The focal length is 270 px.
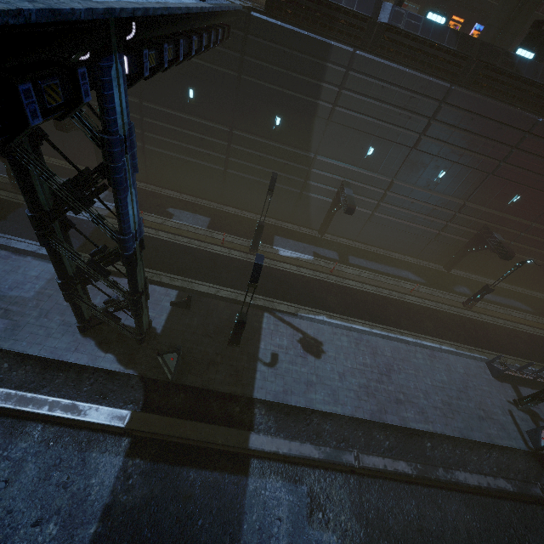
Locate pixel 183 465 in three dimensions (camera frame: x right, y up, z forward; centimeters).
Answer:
(-364, -791, 1113)

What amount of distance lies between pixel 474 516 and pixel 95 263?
19.7 metres

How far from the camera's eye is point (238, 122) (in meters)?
18.1

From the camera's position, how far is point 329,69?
613 inches

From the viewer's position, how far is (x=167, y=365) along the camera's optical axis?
12.4 m

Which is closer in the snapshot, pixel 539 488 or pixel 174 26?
pixel 174 26

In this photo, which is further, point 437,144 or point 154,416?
point 437,144

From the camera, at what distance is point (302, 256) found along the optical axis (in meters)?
20.6

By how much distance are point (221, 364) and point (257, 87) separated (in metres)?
16.1

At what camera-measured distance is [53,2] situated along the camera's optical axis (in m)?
3.29

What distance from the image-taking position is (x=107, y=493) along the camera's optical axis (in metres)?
10.0

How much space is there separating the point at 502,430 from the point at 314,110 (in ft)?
70.0

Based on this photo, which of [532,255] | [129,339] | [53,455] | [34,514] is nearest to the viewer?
[34,514]

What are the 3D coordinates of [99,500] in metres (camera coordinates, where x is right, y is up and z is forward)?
(-6.25, -8.25, 9.83)

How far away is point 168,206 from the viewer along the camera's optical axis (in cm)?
2048

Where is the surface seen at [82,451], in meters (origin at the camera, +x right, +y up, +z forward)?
(-7.38, -7.01, 10.61)

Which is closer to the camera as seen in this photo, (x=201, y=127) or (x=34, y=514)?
(x=34, y=514)

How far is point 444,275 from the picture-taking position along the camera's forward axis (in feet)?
78.5

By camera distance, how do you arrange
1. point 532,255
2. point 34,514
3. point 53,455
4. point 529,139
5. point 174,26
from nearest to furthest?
1. point 174,26
2. point 34,514
3. point 53,455
4. point 529,139
5. point 532,255

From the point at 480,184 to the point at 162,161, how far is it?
2337 cm

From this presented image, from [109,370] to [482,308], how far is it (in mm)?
26177

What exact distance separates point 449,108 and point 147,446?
78.2 ft

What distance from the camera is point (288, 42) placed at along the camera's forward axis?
14906mm
